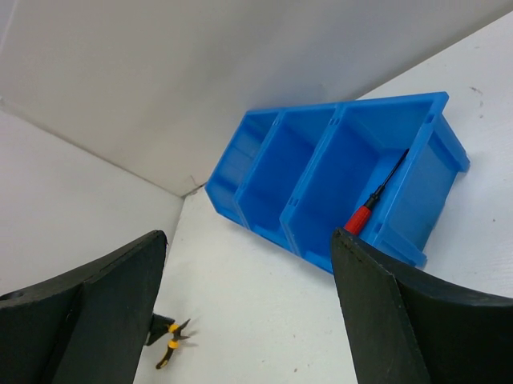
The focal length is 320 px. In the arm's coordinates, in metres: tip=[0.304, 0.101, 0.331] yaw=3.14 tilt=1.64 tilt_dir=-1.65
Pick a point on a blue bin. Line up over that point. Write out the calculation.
Blue bin: at (323, 156)
Where the gripper would land: (486, 373)
Offset right in the picture ≈ -0.045 m
Offset up in the picture ≈ 0.266 m
Picture right, in the arm's axes = (cos(yaw), sin(yaw)) = (cos(3.14), sin(3.14)) = (-1.000, 0.002)
Picture up, in the arm's axes = (-sin(yaw), cos(yaw)) = (-0.002, -1.000)
Move = offset right * picture right + offset up * picture up = -0.045 * (-1.000, 0.002) + 0.266 * (-0.002, -1.000) = (0.044, -0.266) m
Target = tip + move = (0.304, 0.101) + (0.044, -0.266) = (0.348, -0.165) m
Distance to move = sqrt(0.044^2 + (-0.266)^2) = 0.270 m
Lined up before moving (within 0.02 m)? 0.270 >= 0.02, so no
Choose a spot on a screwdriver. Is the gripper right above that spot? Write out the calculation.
Screwdriver: at (357, 223)
Where the gripper would land: (486, 373)
Offset right in the picture ≈ -0.065 m
Offset up in the picture ≈ 0.205 m
Picture right, in the arm's axes = (cos(yaw), sin(yaw)) = (cos(3.14), sin(3.14)) = (-1.000, 0.002)
Picture up, in the arm's axes = (-sin(yaw), cos(yaw)) = (-0.002, -1.000)
Move = offset right * picture right + offset up * picture up = -0.065 * (-1.000, 0.002) + 0.205 * (-0.002, -1.000) = (0.065, -0.205) m
Target = tip + move = (0.304, 0.101) + (0.065, -0.205) = (0.369, -0.104) m
Distance to move = sqrt(0.065^2 + (-0.205)^2) = 0.215 m
Lined up (within 0.02 m)? 0.215 >= 0.02, so no
